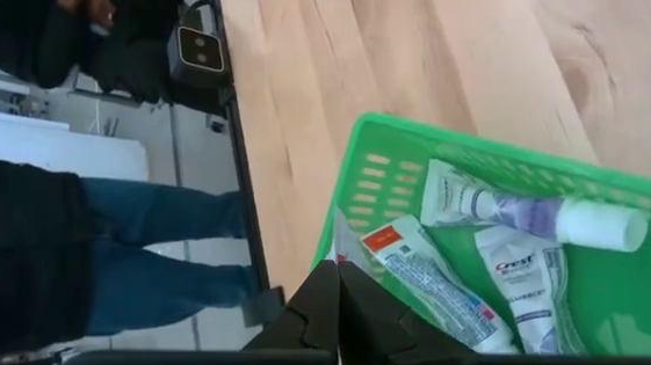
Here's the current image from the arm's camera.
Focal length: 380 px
**Question:** Width across the cap at (595, 225), please. Give it in cm. Leave out the unit.
**Answer:** 1.5

**Question:** Does the green basket or the cap at (595, 225) sit farther from the camera?
**Answer:** green basket

**Question:** What's the distance to the small white tube at (399, 245) from the camera position (cm)? Leave out the unit.
**Answer:** 19.8

